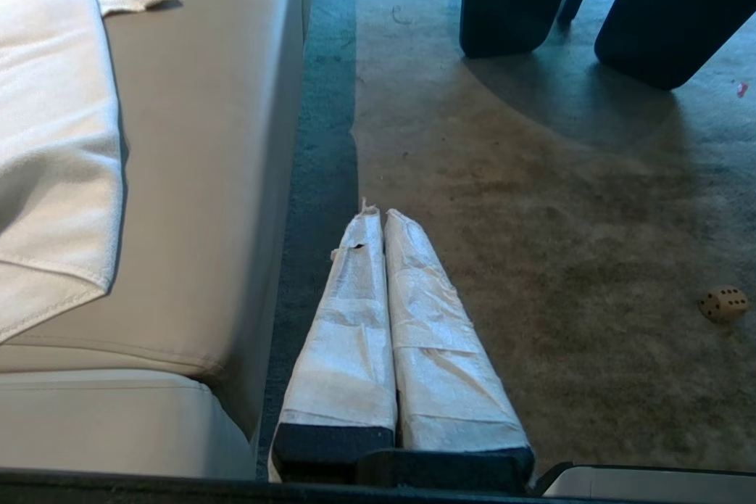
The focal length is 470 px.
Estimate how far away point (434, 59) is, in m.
1.292
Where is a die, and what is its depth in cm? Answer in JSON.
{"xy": [724, 302], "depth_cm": 81.5}
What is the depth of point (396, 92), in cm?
121.5
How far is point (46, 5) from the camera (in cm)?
55.1
